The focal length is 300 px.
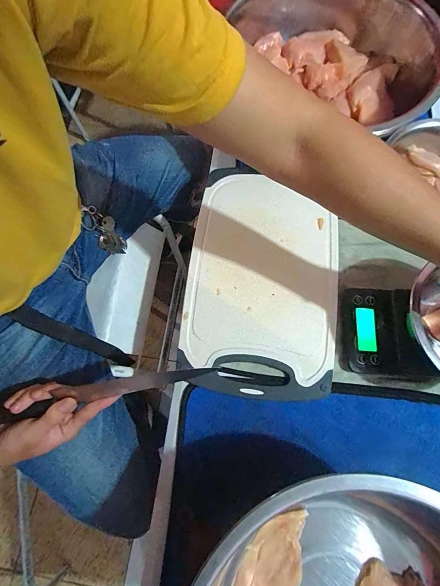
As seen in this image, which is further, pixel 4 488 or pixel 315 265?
pixel 4 488

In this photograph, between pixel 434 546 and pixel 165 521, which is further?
pixel 165 521

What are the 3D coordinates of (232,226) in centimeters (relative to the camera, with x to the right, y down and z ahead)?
(2.1, -11.2, 49.6)

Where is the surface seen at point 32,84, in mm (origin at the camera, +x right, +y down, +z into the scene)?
(-115, -128, 181)

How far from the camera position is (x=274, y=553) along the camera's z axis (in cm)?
36.2

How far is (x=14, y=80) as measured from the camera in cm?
17.5

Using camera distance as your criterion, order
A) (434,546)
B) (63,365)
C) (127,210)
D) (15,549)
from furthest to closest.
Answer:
1. (15,549)
2. (127,210)
3. (63,365)
4. (434,546)

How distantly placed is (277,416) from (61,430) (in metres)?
0.278

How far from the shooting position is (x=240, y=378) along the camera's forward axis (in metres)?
0.431

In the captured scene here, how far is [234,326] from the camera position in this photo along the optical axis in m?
0.451

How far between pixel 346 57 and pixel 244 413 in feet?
2.125

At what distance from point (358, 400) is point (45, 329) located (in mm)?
462

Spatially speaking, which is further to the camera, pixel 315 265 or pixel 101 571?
pixel 101 571

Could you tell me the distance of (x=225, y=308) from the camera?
45.9 cm

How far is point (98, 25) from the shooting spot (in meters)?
0.159

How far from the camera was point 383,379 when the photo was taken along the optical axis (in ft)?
1.398

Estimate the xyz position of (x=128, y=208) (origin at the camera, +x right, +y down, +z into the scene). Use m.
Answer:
(-0.167, -0.153, 0.538)

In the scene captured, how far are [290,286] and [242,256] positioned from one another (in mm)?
90

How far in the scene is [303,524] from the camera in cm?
37.4

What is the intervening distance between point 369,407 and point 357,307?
14.4 centimetres

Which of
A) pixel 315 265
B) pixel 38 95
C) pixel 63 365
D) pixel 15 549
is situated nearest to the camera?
pixel 38 95

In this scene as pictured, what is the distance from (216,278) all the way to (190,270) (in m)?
0.044

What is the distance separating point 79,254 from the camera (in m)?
0.465
